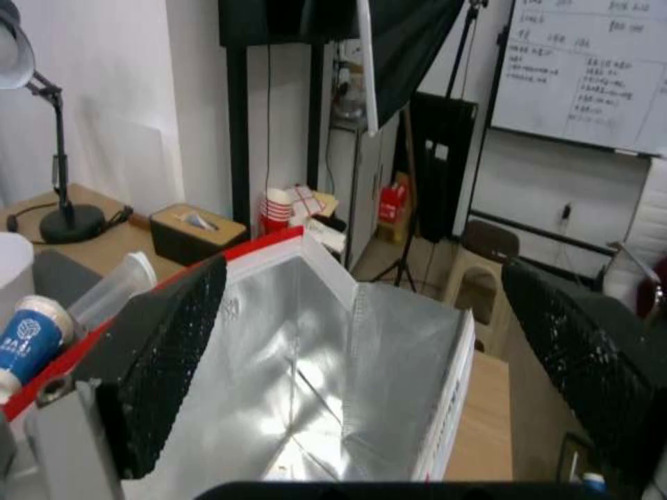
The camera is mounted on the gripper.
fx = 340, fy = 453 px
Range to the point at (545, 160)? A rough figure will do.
236 cm

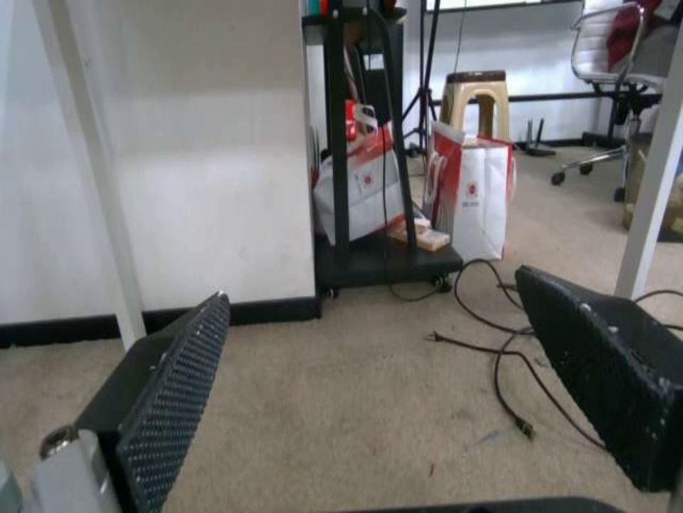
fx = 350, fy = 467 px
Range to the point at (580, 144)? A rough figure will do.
298 cm

